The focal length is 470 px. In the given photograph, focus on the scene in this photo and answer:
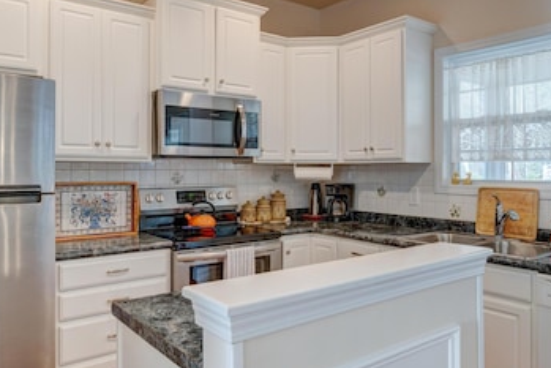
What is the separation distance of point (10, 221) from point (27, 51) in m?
0.99

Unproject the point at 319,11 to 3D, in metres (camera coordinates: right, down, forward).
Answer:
(0.43, -1.63, 4.37)

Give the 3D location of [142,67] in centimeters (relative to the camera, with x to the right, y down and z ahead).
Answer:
(-83, -74, 300)

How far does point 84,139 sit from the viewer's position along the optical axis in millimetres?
2801

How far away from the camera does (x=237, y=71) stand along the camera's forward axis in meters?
3.32

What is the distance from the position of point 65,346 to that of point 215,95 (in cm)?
174

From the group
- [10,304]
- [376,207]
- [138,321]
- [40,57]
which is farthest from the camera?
[376,207]

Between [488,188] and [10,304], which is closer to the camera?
[10,304]

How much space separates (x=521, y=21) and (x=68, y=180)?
299cm

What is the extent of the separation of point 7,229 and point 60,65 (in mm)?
1019

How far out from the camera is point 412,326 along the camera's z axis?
123 centimetres

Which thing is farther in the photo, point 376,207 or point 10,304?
point 376,207

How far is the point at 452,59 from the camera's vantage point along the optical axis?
324 centimetres

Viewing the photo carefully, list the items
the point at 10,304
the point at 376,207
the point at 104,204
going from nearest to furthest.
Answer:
1. the point at 10,304
2. the point at 104,204
3. the point at 376,207

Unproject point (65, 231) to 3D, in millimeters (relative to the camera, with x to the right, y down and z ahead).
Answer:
(-1296, 292, 3022)

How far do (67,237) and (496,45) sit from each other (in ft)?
9.75

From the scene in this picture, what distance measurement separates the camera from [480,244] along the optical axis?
2791 millimetres

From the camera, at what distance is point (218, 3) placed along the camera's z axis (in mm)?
3194

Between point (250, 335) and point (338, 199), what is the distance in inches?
125

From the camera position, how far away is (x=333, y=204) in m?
4.01

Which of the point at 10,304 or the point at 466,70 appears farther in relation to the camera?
the point at 466,70

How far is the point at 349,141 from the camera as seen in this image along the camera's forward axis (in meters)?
3.57

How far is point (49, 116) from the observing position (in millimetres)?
2291
